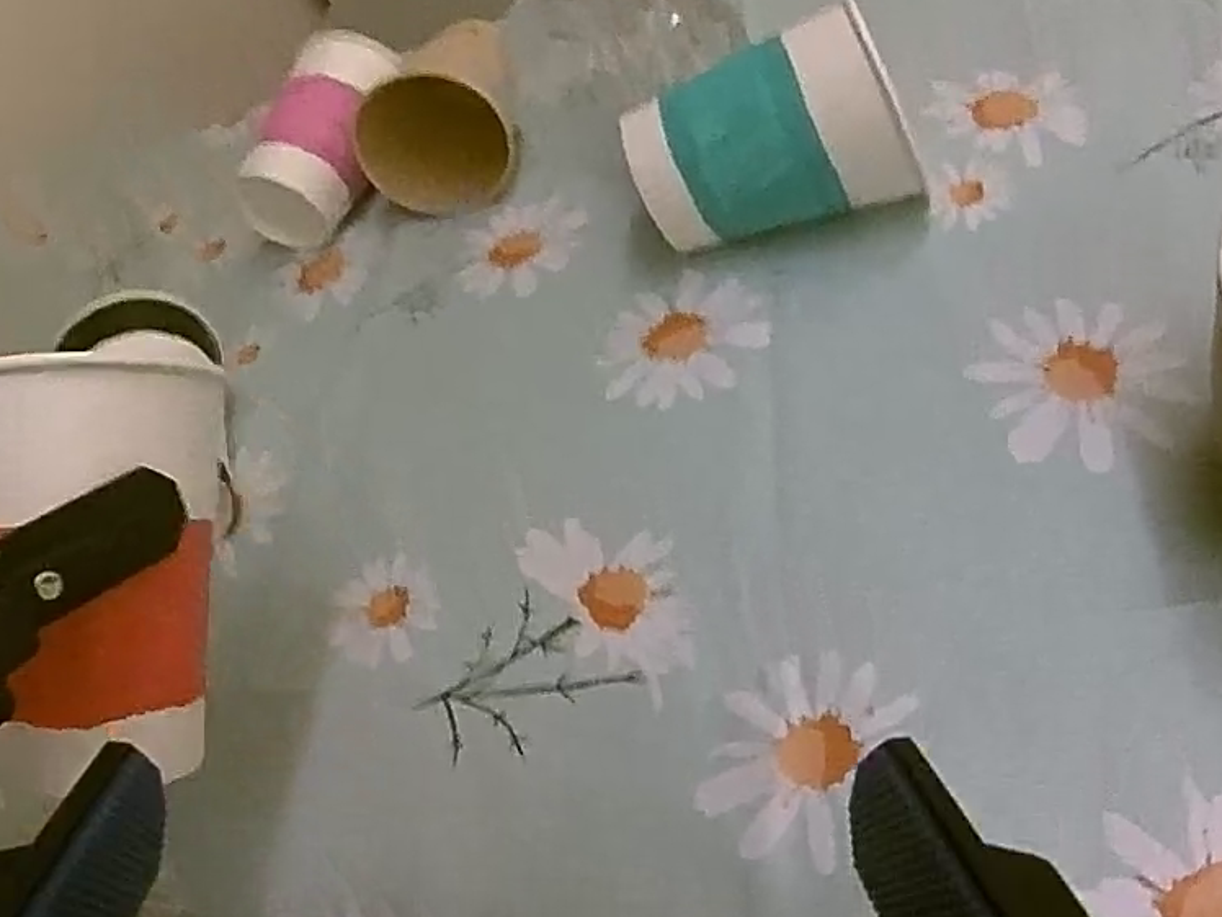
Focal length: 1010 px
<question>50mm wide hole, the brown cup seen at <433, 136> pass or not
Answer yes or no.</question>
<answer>no</answer>
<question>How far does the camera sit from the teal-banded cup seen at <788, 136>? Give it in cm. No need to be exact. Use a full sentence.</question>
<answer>The teal-banded cup seen at <788, 136> sits 29cm from the camera.</answer>
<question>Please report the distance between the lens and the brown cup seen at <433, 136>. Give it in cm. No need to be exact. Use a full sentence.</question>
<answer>The distance from the camera to the brown cup seen at <433, 136> is 43cm.</answer>
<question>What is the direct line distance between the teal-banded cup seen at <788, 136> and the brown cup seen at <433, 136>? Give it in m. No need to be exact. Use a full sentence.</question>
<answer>In the real scene, the teal-banded cup seen at <788, 136> and the brown cup seen at <433, 136> are separated by 0.19m, point to point.</answer>
